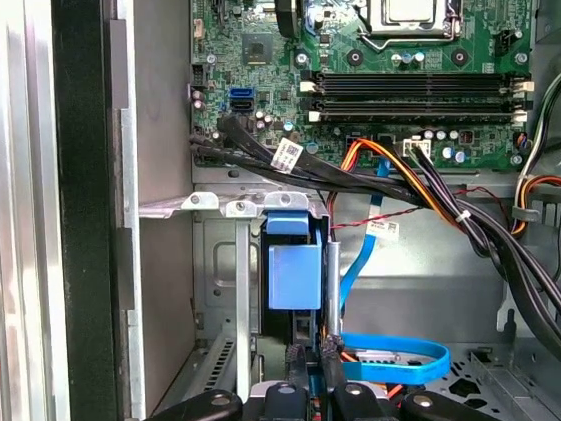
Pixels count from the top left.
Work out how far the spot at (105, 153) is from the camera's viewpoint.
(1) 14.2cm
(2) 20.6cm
(1)

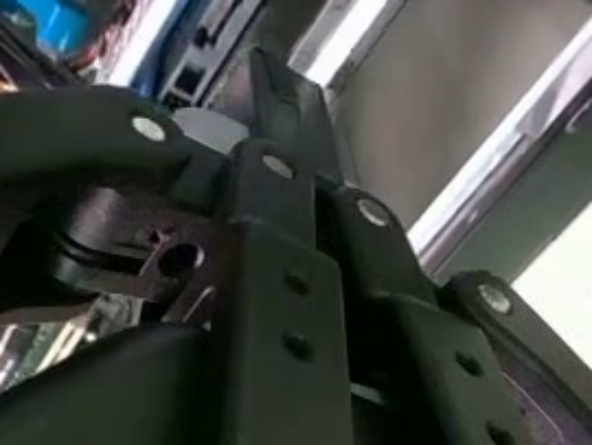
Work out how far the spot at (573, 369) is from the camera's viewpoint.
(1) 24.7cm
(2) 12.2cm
(2)

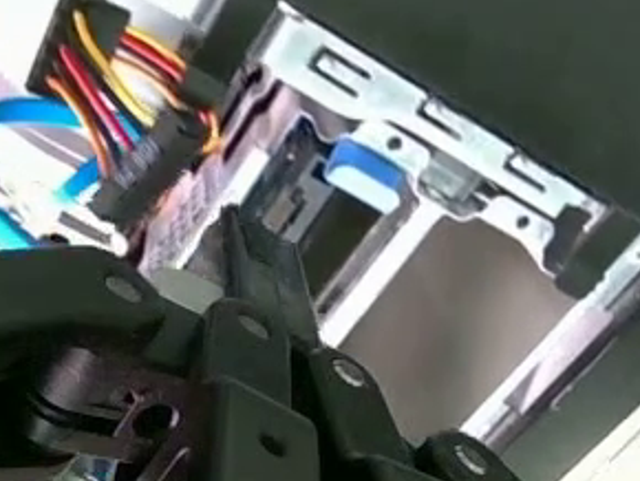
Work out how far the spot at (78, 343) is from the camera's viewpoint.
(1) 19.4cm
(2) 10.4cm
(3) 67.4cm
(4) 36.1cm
(2)

